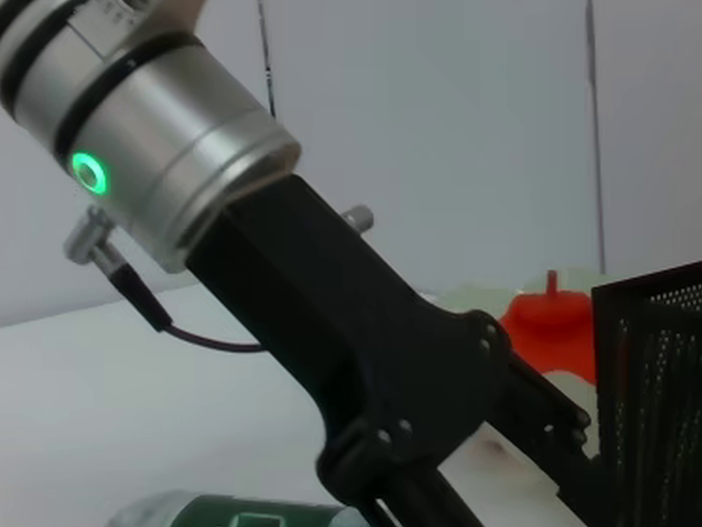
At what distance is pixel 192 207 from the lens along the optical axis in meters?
0.30

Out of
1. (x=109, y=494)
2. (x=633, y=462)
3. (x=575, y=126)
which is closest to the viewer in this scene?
(x=633, y=462)

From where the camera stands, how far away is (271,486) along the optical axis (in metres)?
0.54

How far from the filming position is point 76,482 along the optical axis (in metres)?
0.57

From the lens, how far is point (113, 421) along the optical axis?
0.67 metres

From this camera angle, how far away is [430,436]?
11.18 inches

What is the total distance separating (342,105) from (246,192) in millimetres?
653

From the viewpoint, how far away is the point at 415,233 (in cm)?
89.7

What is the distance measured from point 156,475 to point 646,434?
0.27 meters

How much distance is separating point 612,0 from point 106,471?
1.299 feet

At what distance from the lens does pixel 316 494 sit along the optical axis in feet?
1.74

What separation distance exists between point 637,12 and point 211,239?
438 mm

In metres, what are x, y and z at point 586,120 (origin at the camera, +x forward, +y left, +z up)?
(0.716, -0.150, 0.091)

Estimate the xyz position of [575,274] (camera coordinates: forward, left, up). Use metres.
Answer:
(0.656, -0.131, -0.007)

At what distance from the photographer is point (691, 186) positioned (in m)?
0.66

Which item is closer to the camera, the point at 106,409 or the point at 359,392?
the point at 359,392

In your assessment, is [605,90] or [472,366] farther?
[605,90]

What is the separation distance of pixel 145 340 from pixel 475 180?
266 millimetres

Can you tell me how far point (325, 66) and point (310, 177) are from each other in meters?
0.11

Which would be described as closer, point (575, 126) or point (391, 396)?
point (391, 396)

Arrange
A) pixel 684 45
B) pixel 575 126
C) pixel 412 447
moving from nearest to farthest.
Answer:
pixel 412 447 < pixel 684 45 < pixel 575 126

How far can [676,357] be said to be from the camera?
0.37m

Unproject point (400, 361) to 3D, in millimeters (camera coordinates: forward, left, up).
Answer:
(291, -13, -25)
